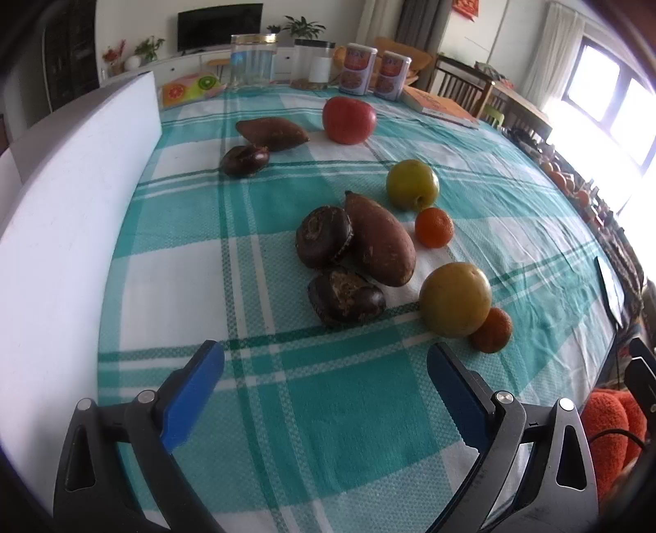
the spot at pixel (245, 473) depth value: 9 cm.
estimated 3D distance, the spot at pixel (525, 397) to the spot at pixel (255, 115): 46 cm.
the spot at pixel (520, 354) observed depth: 15 cm.
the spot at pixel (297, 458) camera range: 10 cm.
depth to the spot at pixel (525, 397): 13 cm.
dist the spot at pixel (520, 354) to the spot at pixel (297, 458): 18 cm.
